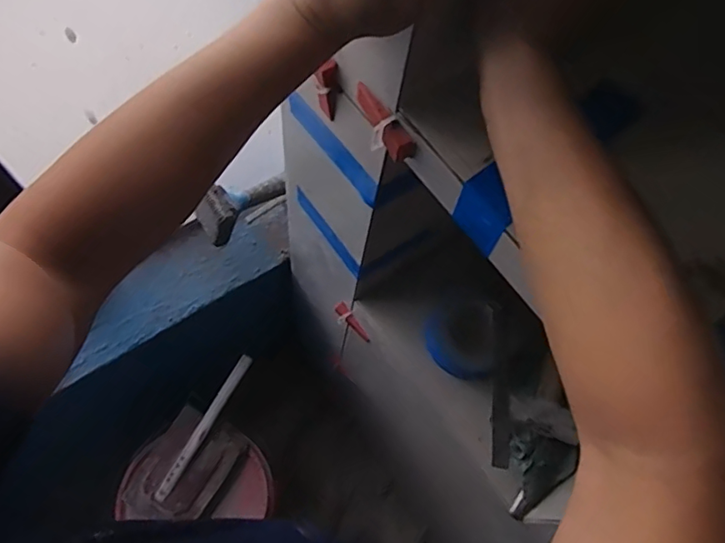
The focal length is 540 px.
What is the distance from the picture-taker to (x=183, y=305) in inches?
38.45

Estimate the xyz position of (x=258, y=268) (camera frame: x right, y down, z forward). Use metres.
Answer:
(-0.197, -0.006, 1.029)

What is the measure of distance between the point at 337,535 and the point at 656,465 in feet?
4.61

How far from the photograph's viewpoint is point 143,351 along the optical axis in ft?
3.21

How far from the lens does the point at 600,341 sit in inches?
10.30

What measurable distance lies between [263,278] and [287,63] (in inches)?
28.27

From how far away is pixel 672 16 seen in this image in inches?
16.11

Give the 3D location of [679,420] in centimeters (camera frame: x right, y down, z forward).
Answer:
(13.5, 6.4, 23.0)

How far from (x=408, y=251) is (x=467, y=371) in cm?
18.8

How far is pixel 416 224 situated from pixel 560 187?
35.6cm

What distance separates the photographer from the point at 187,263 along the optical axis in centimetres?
100.7

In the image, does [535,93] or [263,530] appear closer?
[535,93]

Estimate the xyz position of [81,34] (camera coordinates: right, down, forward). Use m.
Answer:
(-0.309, -0.261, 0.595)

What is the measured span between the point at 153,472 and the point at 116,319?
0.37 metres

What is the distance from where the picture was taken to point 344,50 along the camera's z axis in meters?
0.45

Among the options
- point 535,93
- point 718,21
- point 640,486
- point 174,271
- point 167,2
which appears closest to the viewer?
point 640,486

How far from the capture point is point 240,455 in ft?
3.82

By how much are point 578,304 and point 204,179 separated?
26.0cm

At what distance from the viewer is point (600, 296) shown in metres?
0.26

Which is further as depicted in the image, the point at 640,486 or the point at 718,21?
the point at 718,21

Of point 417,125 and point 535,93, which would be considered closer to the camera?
point 535,93

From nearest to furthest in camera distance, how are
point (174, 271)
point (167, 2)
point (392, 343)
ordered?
point (167, 2) → point (392, 343) → point (174, 271)

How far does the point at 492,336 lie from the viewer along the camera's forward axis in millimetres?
729
